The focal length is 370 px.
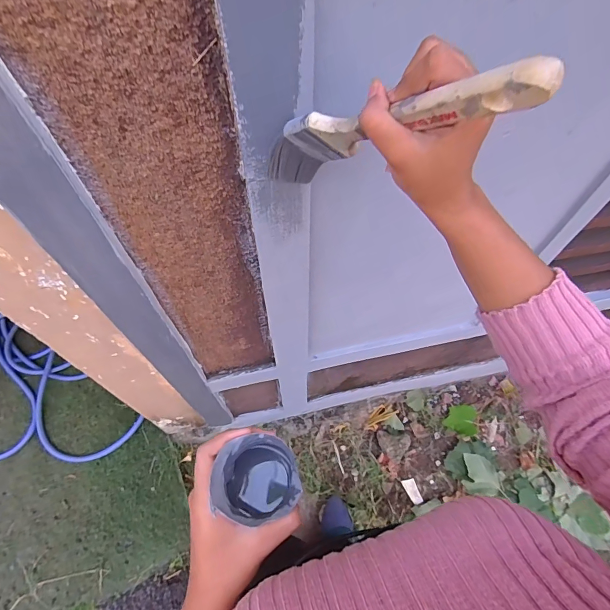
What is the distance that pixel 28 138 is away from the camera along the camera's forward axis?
0.999 ft

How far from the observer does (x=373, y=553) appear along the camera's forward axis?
0.236 m

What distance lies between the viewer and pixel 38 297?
19.45 inches

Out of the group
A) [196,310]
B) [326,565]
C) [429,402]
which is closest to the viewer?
[326,565]

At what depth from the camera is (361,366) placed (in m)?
1.037

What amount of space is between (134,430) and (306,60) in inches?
46.32

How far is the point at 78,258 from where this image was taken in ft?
1.408

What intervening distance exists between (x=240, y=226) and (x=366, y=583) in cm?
38.1

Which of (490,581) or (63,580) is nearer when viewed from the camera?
(490,581)

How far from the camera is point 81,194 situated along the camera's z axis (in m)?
0.366

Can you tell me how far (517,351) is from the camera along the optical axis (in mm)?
302

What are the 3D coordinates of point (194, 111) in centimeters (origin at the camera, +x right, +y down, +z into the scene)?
(-9.9, -17.2, 33.2)

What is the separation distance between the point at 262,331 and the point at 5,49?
51.8cm

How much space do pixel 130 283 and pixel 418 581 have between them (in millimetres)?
444

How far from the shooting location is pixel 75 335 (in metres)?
0.586

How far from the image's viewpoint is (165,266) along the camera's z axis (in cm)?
50.0

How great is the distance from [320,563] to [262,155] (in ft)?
1.130

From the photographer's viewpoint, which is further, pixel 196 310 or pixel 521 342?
pixel 196 310

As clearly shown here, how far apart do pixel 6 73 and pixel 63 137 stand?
0.187 ft

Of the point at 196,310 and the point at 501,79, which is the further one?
the point at 196,310

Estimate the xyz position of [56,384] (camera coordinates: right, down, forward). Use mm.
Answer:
(-828, 265, 1240)

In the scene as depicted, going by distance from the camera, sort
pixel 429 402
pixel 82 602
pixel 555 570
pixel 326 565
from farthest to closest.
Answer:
pixel 429 402, pixel 82 602, pixel 326 565, pixel 555 570

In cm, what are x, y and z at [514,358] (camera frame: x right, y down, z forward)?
(17.4, 4.4, 30.8)
